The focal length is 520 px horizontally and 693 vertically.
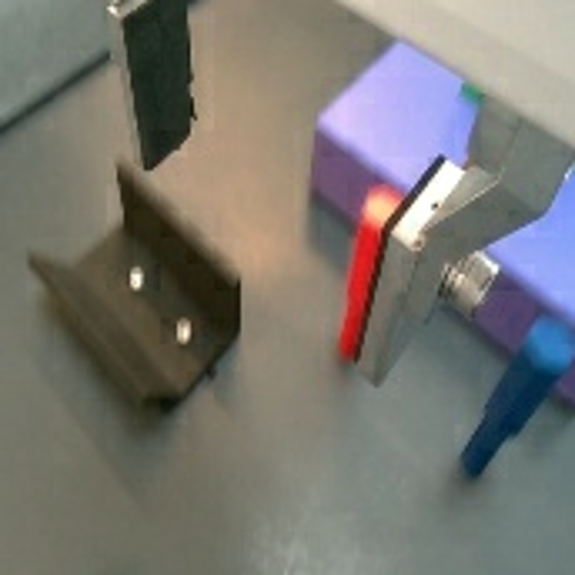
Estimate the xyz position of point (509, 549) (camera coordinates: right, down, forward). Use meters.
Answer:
(0.130, 0.116, 0.312)

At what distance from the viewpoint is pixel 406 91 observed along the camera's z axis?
0.424 meters

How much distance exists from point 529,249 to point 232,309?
0.194 m

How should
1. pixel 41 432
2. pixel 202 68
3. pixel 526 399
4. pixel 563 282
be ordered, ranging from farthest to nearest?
pixel 202 68 > pixel 563 282 > pixel 41 432 > pixel 526 399

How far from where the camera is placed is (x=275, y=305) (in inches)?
15.10

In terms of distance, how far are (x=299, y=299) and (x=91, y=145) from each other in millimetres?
215

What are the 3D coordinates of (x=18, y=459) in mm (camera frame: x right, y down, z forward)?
(-170, 81, 307)

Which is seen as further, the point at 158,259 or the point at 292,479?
the point at 158,259

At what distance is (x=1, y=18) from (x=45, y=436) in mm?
300

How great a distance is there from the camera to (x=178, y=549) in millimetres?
292

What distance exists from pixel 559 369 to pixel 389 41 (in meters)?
0.371

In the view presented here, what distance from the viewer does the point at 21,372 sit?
337mm

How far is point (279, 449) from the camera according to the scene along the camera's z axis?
32.9 centimetres

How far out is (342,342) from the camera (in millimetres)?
364

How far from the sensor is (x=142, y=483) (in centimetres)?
30.9

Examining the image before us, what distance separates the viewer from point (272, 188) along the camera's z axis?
44.0 centimetres

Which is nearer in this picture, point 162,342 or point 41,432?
point 41,432

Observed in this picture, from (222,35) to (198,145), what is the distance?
130 millimetres

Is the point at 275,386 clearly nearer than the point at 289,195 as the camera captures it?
Yes

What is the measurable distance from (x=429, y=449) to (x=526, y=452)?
62 mm

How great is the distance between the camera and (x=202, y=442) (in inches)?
12.81

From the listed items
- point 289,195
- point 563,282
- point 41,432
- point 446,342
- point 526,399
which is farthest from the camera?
point 289,195

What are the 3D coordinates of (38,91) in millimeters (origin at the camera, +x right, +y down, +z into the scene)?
(-230, -136, 470)
